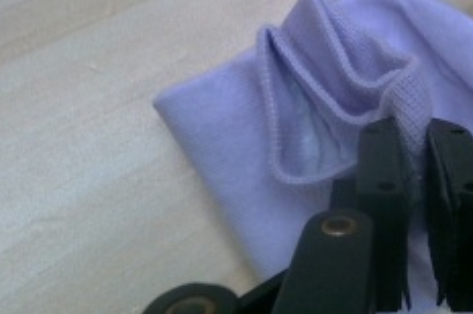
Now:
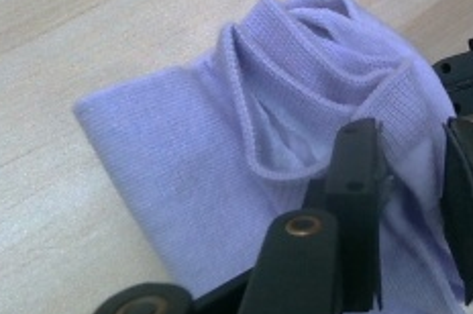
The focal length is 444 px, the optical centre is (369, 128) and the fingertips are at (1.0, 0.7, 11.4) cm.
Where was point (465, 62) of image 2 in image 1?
out of view
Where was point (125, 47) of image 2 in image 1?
[222, 12]
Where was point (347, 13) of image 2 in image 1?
out of view
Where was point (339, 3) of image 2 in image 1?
out of view
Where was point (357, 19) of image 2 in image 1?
out of view
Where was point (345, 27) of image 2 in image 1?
[420, 4]
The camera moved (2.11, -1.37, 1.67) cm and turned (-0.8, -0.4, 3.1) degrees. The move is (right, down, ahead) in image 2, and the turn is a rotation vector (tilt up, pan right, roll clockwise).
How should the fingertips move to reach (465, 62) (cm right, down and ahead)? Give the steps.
Same point in image 1: out of view, so can't triangulate
Depth by eye ≈ 12.5 cm
Right of the camera = (x − centre x) × depth / focal length = (465 − 369) × 12.5 / 444 = 2.7 cm
Down from the camera = (y − centre y) × depth / focal length = (62 − 128) × 12.5 / 444 = -1.9 cm
From the fingertips = (right, down, depth) − fingertips = (2.7, -1.9, 12.5) − (1.0, 0.7, 11.4) = (1.7, -2.6, 1.1) cm
If I closed now, would that point be between the fingertips? no
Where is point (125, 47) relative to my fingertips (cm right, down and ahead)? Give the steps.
Same point in image 1: (222, 12)
Lens distortion: small
Without the rotation = (222, 12) rotated by (0.8, 0.4, -3.1) degrees = (219, 14)
Parallax in x = 219 − 125 = 94 px
Pixels from centre = 219 − 369 = -150 px
Depth = (focal length × move right − pixels from centre × move ahead) / parallax = (444 × 2.11 − (-150) × 1.67) / 94 = (936.84 − (-250.5)) / 94 = 1187.34 / 94 = 12.6 cm
Right of the camera = (x − centre x) × depth / focal length = (125 − 369) × 12.6 / 444 = -6.9 cm
Down from the camera = (y − centre y) × depth / focal length = (47 − 128) × 12.6 / 444 = -2.3 cm
From the fingertips = (right, down, depth) − fingertips = (-6.9, -2.3, 12.6) − (1.0, 0.7, 11.4) = (-7.9, -3.0, 1.2) cm
If I closed now, would that point be between the fingertips? no
